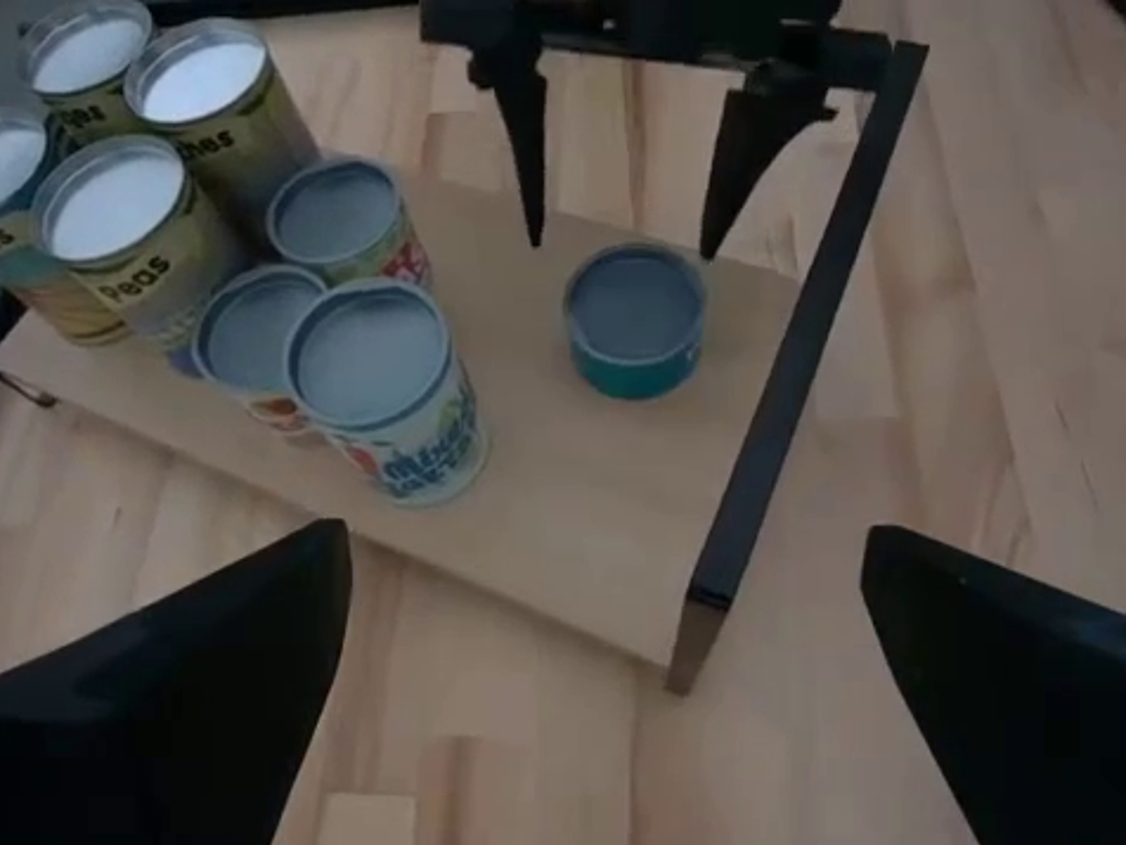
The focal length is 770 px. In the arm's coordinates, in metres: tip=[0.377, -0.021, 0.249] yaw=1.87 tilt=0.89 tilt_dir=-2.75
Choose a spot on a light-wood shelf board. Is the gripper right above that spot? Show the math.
Light-wood shelf board: pixel (576, 533)
Going straight down, the gripper lands at: (655, 777)
Offset right in the image ≈ -0.026 m
Offset up in the image ≈ 0.091 m
Image right, in the arm's axes = (cos(yaw), sin(yaw)) = (cos(1.87), sin(1.87)) = (-0.295, 0.956)
Image up, in the arm's axes = (-sin(yaw), cos(yaw)) = (-0.956, -0.295)
Move = offset right · image right + offset up · image up = -0.026 · (-0.295, 0.956) + 0.091 · (-0.956, -0.295) = (-0.079, -0.052) m
Target = tip + move = (0.377, -0.021) + (-0.079, -0.052) = (0.298, -0.073) m
Length of the move = √((-0.079)² + (-0.052)²) = 0.095 m
Lined up (within 0.02 m)? 0.095 ≥ 0.02, so no
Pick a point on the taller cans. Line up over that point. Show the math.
Taller cans: pixel (199, 216)
Going straight down, the gripper lands at: (655, 777)
Offset right in the image ≈ -0.177 m
Offset up in the image ≈ 0.207 m
Image right, in the arm's axes = (cos(yaw), sin(yaw)) = (cos(1.87), sin(1.87)) = (-0.295, 0.956)
Image up, in the arm's axes = (-sin(yaw), cos(yaw)) = (-0.956, -0.295)
Move = offset right · image right + offset up · image up = -0.177 · (-0.295, 0.956) + 0.207 · (-0.956, -0.295) = (-0.146, -0.230) m
Target = tip + move = (0.377, -0.021) + (-0.146, -0.230) = (0.231, -0.251) m
Length of the move = √((-0.146)² + (-0.230)²) = 0.272 m
Lined up before moving (within 0.02 m)? 0.272 ≥ 0.02, so no
